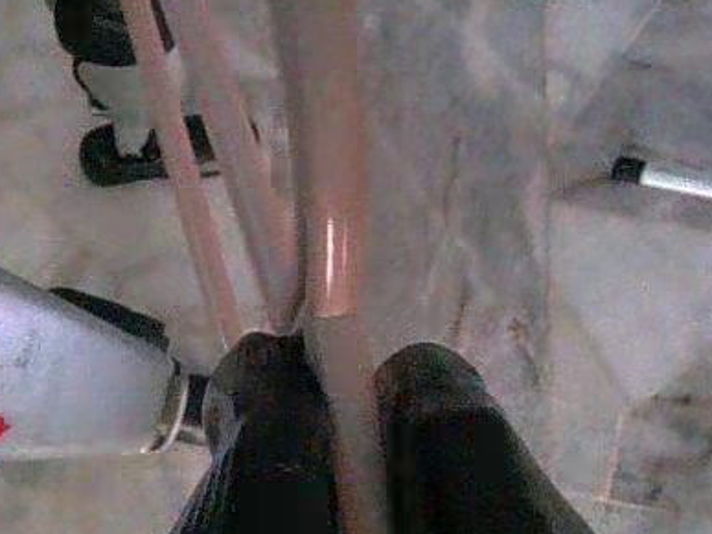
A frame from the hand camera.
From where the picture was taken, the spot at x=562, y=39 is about 89.3 cm away.
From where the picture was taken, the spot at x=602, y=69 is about 88.7 cm away.
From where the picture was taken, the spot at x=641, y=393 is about 78.6 cm away.
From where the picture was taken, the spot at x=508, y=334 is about 78.8 cm away.
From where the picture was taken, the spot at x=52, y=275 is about 76.5 cm away.
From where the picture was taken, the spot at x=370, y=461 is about 8.1 cm away.
